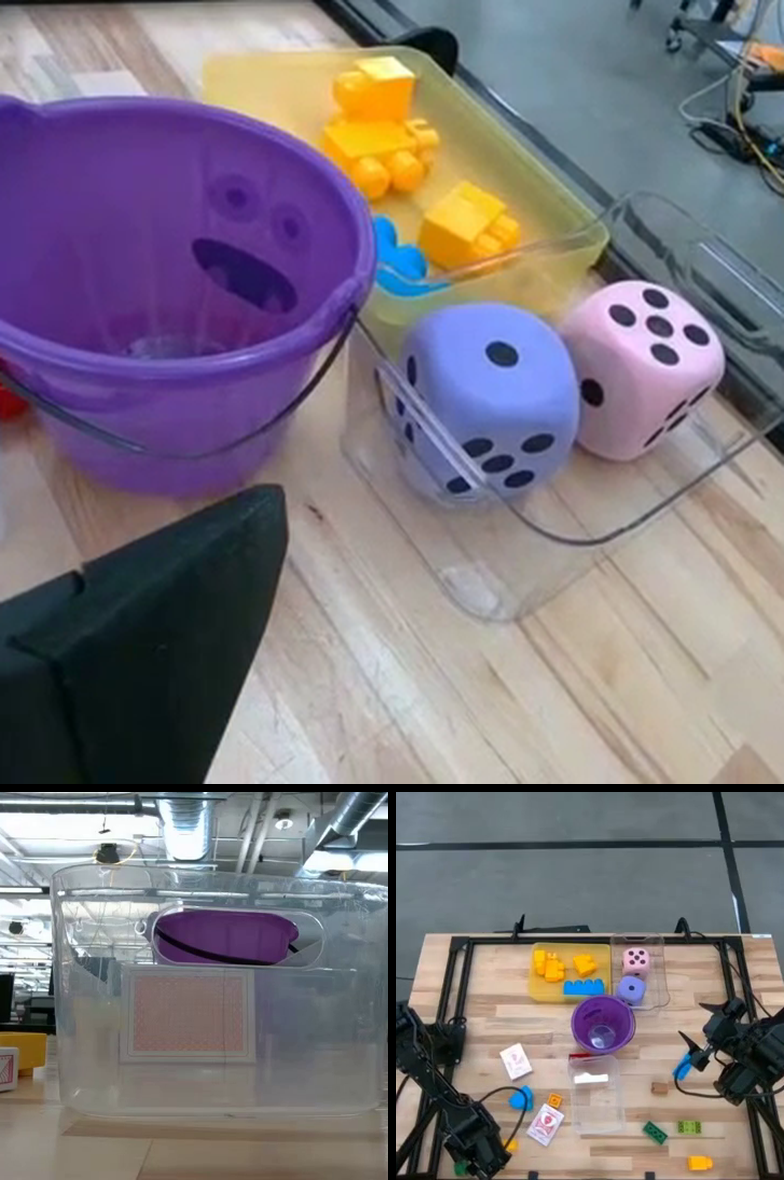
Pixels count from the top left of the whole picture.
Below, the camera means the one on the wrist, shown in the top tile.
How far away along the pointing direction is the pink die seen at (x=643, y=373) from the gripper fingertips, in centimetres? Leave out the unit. 27
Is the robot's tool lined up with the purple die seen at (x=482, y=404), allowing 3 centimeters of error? No
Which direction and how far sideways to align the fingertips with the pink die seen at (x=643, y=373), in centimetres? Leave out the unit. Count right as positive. +8
